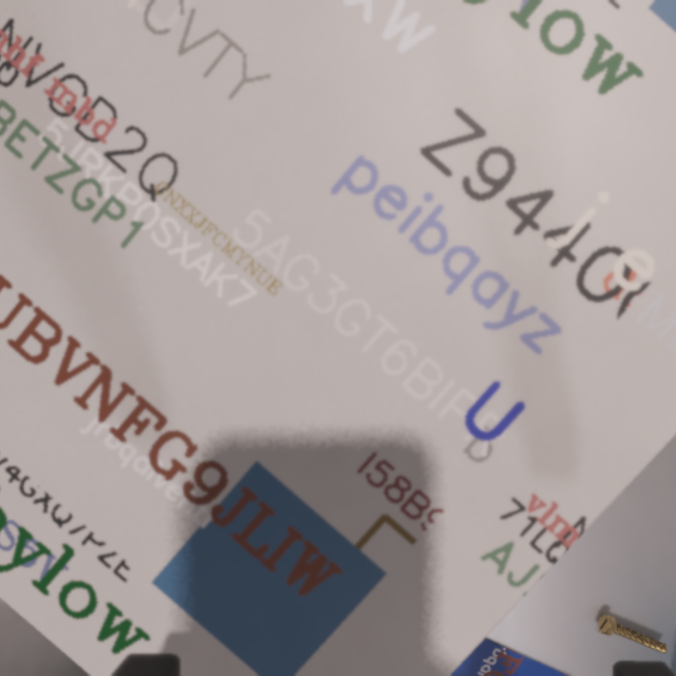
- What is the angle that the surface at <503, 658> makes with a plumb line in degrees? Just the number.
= 90
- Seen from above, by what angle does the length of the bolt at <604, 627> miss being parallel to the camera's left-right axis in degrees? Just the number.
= 28
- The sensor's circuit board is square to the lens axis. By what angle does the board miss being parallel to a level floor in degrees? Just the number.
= 16
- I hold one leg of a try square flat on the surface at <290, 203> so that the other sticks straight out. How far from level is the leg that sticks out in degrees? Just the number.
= 73
